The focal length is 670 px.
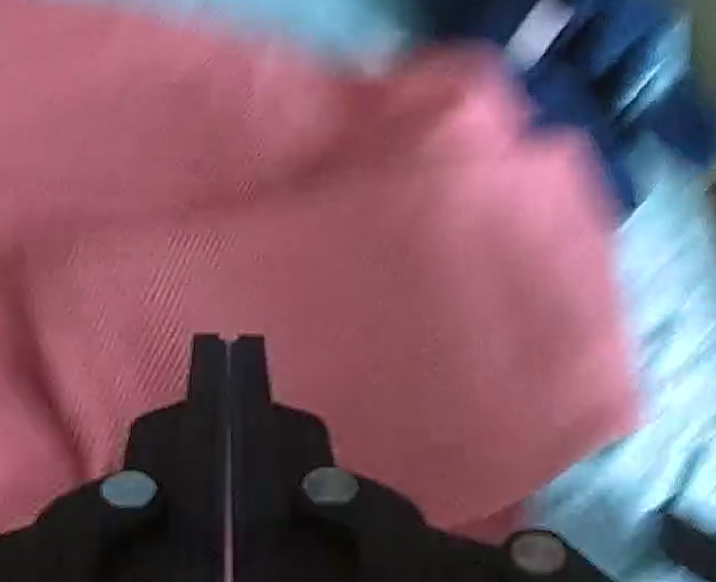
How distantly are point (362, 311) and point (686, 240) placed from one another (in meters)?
0.40

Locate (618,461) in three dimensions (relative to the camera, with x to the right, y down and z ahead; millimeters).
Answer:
(106, 70, 250)

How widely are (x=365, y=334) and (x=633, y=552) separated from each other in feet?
0.49

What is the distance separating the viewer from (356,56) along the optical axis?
26.2cm

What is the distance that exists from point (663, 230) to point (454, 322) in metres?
0.31

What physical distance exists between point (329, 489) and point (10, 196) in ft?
0.41

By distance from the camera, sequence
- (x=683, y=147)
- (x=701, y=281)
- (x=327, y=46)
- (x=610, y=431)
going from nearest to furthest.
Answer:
1. (x=610, y=431)
2. (x=327, y=46)
3. (x=683, y=147)
4. (x=701, y=281)

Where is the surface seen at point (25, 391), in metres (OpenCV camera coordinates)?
(-0.075, 0.025, 0.141)

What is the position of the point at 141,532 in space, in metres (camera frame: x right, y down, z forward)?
(-0.025, 0.031, 0.077)

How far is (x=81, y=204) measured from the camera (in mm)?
167

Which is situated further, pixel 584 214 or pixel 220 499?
pixel 584 214

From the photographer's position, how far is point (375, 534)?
0.252ft

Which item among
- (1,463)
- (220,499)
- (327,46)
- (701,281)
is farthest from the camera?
(701,281)

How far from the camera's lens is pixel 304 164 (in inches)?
8.34

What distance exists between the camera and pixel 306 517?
0.08 meters

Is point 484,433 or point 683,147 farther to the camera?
point 683,147

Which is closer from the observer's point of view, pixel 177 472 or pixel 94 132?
pixel 177 472

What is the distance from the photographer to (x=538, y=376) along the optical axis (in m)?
0.21

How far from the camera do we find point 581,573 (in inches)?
2.78

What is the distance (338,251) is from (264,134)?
4.5 centimetres

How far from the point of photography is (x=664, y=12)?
273 millimetres

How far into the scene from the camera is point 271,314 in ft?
0.60

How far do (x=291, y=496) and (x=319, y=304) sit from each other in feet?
0.36
